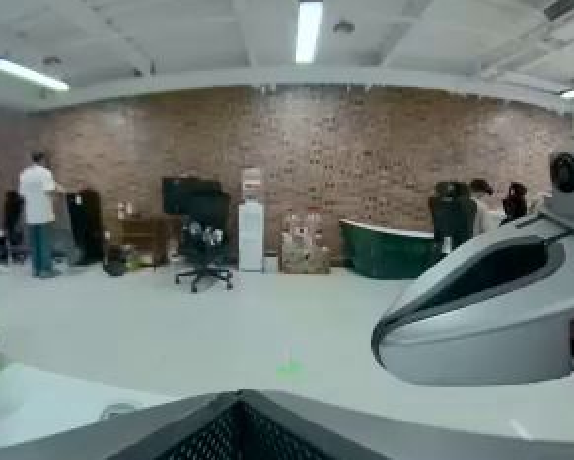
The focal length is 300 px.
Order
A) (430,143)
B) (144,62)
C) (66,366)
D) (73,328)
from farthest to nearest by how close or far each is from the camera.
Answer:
(430,143) > (144,62) > (73,328) > (66,366)

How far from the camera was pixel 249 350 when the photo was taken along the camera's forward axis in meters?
1.95

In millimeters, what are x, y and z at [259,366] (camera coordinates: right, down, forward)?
(-160, 866, 1779)

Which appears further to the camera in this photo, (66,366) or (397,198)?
(397,198)

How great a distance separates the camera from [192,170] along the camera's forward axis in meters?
3.79

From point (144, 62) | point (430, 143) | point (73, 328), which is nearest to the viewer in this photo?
point (73, 328)

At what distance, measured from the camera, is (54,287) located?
2.64 m

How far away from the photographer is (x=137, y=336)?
196.3 cm

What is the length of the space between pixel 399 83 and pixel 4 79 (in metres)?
5.40

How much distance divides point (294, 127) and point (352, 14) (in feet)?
4.98

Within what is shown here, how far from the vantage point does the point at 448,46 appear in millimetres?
3240

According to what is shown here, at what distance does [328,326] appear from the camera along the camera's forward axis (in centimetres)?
237.4

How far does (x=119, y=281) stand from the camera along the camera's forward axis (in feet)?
10.01

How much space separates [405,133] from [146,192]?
142.66 inches

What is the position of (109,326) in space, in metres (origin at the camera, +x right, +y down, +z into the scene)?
(-1.397, 0.779, 2.036)

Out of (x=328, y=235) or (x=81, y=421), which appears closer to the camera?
(x=81, y=421)

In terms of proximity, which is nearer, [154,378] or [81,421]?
[81,421]

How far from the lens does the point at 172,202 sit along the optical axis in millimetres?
3510

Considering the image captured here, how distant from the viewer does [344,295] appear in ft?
10.08

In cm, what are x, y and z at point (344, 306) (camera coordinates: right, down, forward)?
(54.8, 72.2, 277.1)

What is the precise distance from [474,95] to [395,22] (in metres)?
1.92

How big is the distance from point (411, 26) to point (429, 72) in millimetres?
1331

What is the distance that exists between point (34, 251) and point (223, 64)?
3463 millimetres
